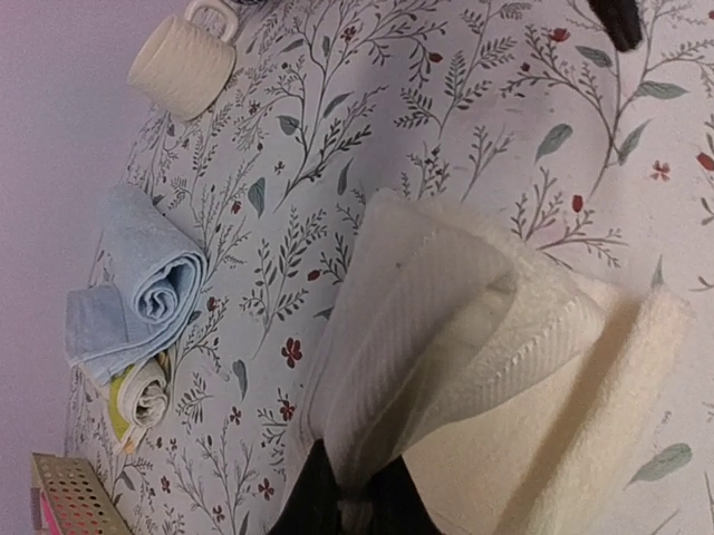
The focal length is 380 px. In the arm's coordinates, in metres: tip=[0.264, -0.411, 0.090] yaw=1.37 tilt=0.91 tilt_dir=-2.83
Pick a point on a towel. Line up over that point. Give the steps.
Towel: pixel (142, 298)
Spot straight below the gripper: (451, 421)
Gap right in the picture ≈ -0.222 m
Gap up in the picture ≈ 0.075 m
Picture right, in the arm's axes = (cos(yaw), sin(yaw)) = (cos(1.37), sin(1.37)) = (0.199, 0.980)
Picture up, in the arm's axes = (-sin(yaw), cos(yaw)) = (-0.980, 0.199)
Move = gap right * picture right + gap up * picture up = -0.222 * (0.199, 0.980) + 0.075 * (-0.980, 0.199) = (-0.118, -0.203) m
New position = tip + move = (0.264, -0.411) + (-0.118, -0.203) = (0.146, -0.614) m
Length of the move = sqrt((-0.118)^2 + (-0.203)^2) = 0.235 m
Lined up to begin with (within 0.02 m)? 0.235 >= 0.02, so no
